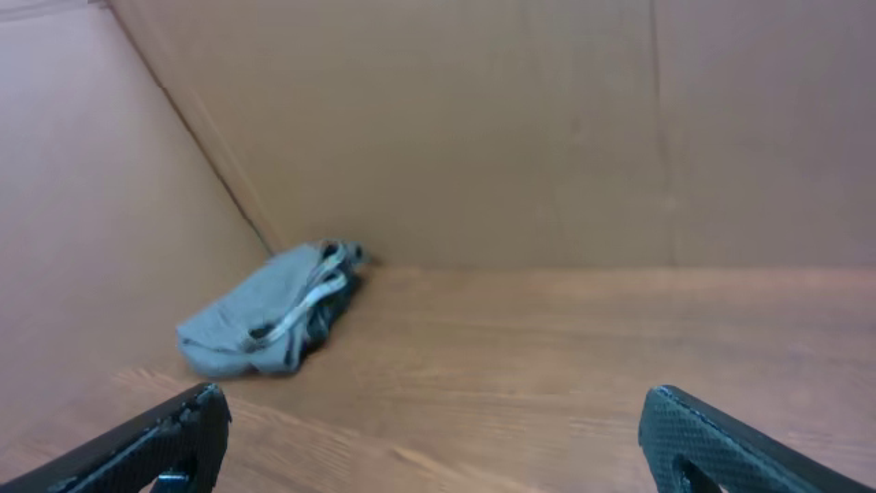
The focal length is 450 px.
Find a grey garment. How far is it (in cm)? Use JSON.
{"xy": [244, 336], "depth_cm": 67.2}
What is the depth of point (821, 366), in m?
0.409
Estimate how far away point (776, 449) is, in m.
0.064
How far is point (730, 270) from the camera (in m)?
0.571
